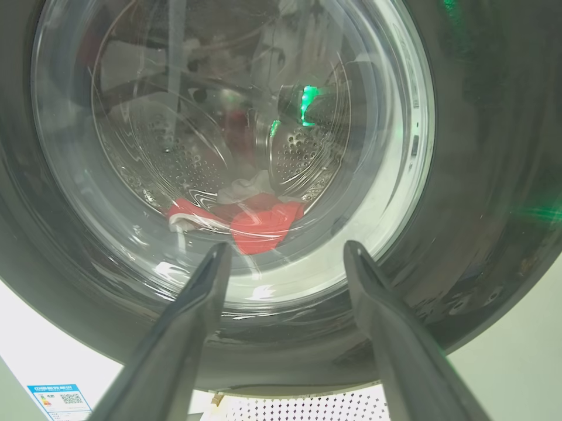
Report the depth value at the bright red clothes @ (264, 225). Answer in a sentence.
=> From the viewpoint of this photo, the bright red clothes @ (264, 225) is 364 mm away.
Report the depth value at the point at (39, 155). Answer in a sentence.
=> From the viewpoint of this photo, the point at (39, 155) is 256 mm away.
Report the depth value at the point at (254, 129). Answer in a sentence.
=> From the viewpoint of this photo, the point at (254, 129) is 327 mm away.
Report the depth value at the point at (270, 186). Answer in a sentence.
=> From the viewpoint of this photo, the point at (270, 186) is 355 mm away.
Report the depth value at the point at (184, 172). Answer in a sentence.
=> From the viewpoint of this photo, the point at (184, 172) is 346 mm away.
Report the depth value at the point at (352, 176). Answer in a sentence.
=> From the viewpoint of this photo, the point at (352, 176) is 326 mm away.
